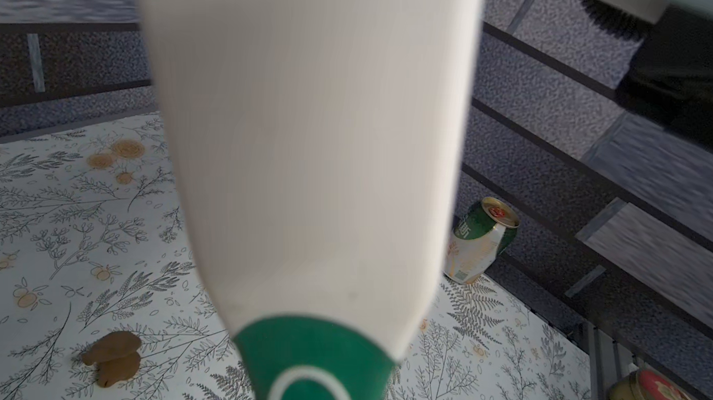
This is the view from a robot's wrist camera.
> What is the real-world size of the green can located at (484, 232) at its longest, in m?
It's 0.123 metres long.
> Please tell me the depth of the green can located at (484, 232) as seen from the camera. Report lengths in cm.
Estimated at 45.3 centimetres.
